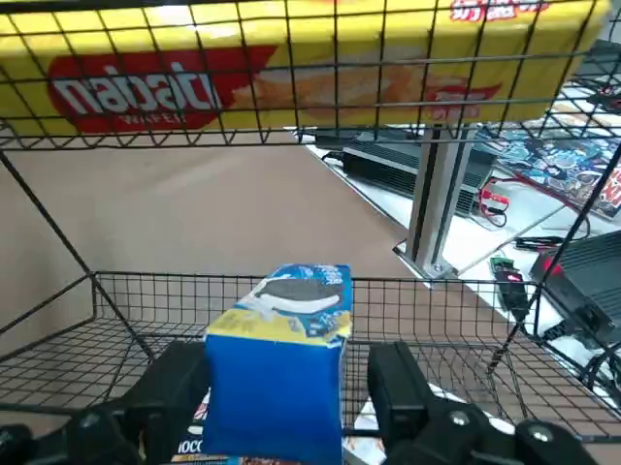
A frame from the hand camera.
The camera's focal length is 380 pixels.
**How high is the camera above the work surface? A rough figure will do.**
It's 17 inches up.

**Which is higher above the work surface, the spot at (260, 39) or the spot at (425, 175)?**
It's the spot at (260, 39).

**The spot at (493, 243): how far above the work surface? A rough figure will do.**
It's 0 inches up.

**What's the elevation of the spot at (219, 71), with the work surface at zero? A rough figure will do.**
Its height is 15 inches.

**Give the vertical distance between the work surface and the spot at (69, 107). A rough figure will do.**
Its height is 14 inches.

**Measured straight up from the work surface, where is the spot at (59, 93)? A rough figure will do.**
Its height is 15 inches.

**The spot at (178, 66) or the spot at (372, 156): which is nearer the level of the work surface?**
The spot at (372, 156) is lower.

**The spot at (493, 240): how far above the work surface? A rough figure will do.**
It's 0 inches up.

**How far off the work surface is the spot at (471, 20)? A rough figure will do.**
Its height is 15 inches.

